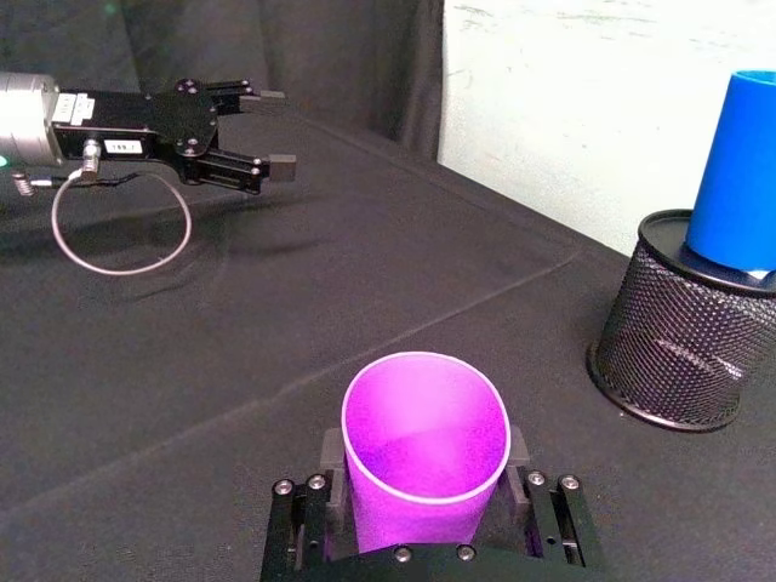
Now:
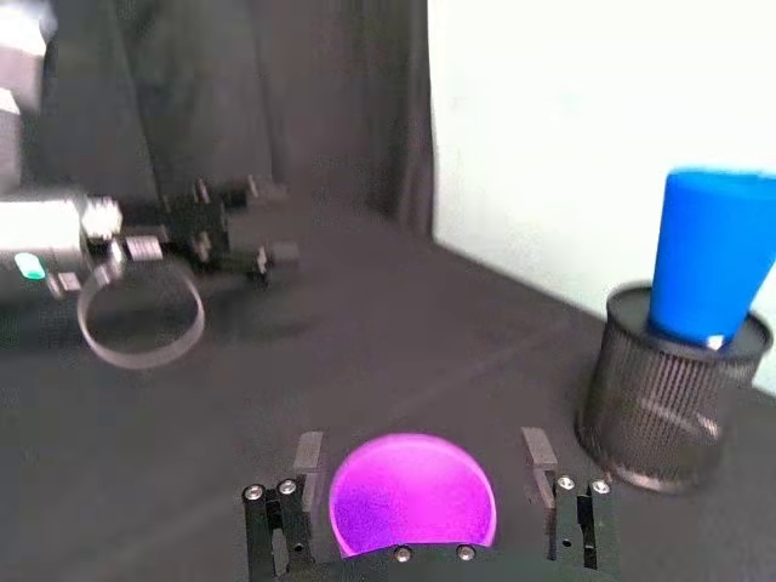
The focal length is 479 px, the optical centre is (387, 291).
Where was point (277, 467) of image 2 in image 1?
[273, 390]
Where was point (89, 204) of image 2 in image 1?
[60, 96]
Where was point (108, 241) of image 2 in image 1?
[83, 140]
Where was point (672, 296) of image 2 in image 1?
[714, 221]
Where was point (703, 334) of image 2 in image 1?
[745, 266]
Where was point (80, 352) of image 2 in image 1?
[58, 263]
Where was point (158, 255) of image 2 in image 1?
[138, 155]
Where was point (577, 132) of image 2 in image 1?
[603, 53]
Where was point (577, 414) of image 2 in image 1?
[588, 348]
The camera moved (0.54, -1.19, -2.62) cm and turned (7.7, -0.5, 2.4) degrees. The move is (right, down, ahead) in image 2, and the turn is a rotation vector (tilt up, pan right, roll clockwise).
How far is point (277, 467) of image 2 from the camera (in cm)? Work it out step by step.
Same point in image 1: (273, 390)
Lens distortion: small
Without the rotation = (273, 390) rotated by (-7.7, 0.5, -2.4) degrees = (279, 464)
Parallax in y = 464 − 467 = -3 px, too small to triangulate
Depth by eye ≈ 30.1 cm
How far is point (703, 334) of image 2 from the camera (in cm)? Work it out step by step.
Same point in image 1: (745, 266)
Lens distortion: small
Without the rotation = (745, 266) rotated by (-7.7, 0.5, -2.4) degrees = (752, 315)
Parallax in x = 752 − 703 = 49 px
Pixels from centre = 752 − 387 = 365 px
Depth = (focal length × move right − pixels from centre × move ahead) / parallax = (479 × 0.54 − 365 × (-2.62)) / 49 = (258.66 − (-956.3)) / 49 = 1214.96 / 49 = 24.8 cm
